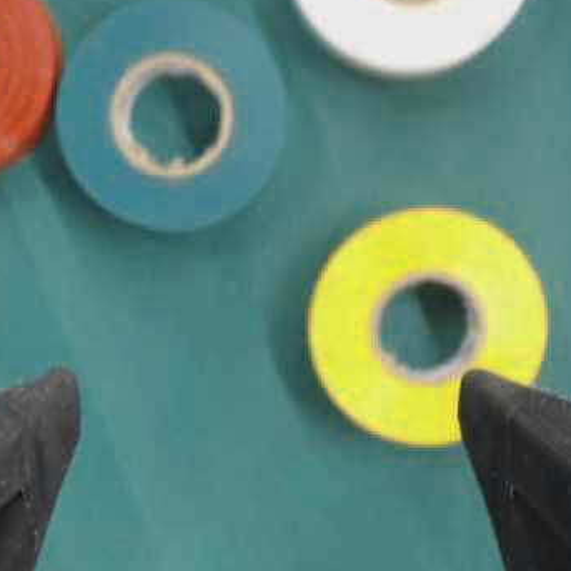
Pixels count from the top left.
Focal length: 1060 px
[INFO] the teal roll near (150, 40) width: 2.8 inches.
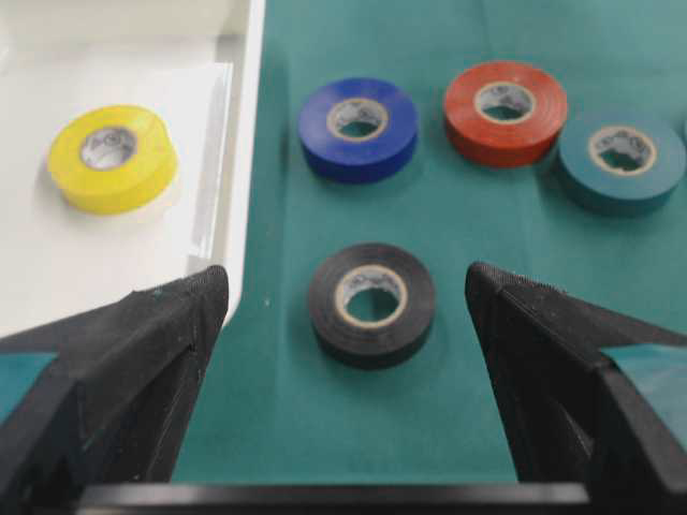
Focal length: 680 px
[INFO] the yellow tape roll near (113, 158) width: 2.8 inches.
